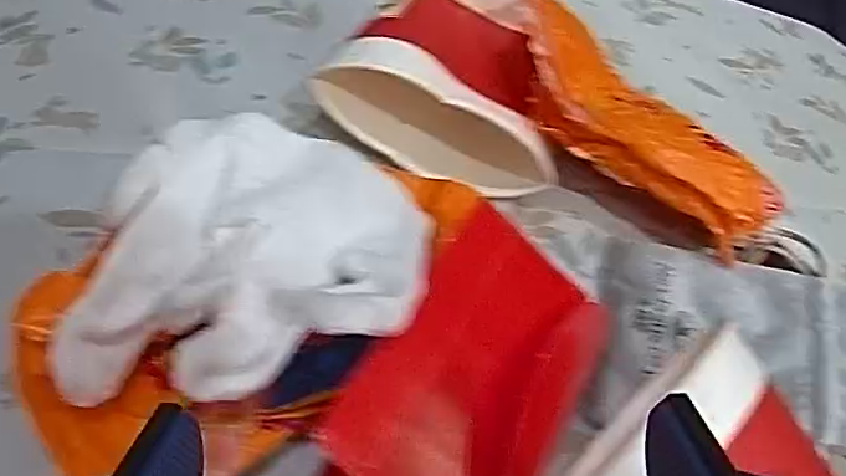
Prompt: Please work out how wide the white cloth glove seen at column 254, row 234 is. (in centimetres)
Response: 8.4

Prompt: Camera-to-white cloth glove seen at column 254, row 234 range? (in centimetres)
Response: 18.9

